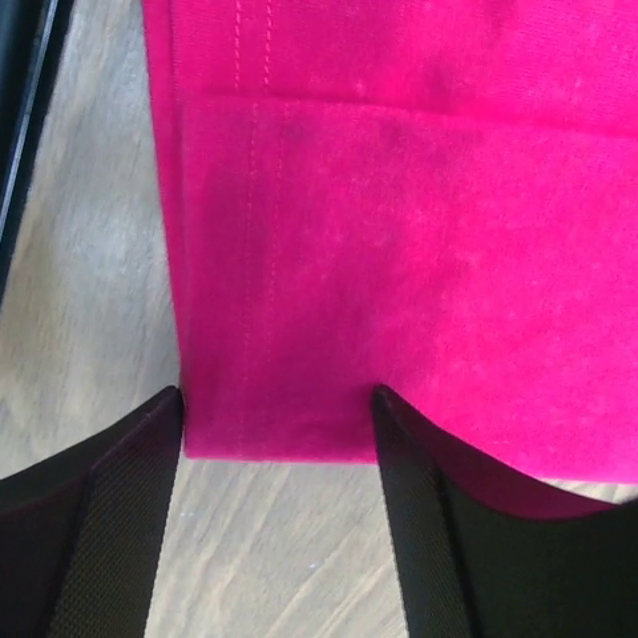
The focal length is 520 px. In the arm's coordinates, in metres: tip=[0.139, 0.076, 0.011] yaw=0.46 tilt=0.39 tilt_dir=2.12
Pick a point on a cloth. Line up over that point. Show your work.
Cloth: at (447, 202)
Spot straight below the gripper: (274, 390)
Error right in the picture ~ 0.043 m
Error up in the picture ~ 0.053 m
Picture right, in the arm's axes = (cos(yaw), sin(yaw)) = (cos(0.46), sin(0.46)) = (0.896, 0.444)
Picture up, in the arm's axes = (-sin(yaw), cos(yaw)) = (-0.444, 0.896)
Move = error right * picture right + error up * picture up = 0.043 * (0.896, 0.444) + 0.053 * (-0.444, 0.896) = (0.015, 0.067) m
Goal = tip + move = (0.139, 0.076) + (0.015, 0.067) = (0.154, 0.143) m
Length of the move = sqrt(0.015**2 + 0.067**2) = 0.069 m
Lined up already (within 0.02 m)? 0.069 >= 0.02, so no
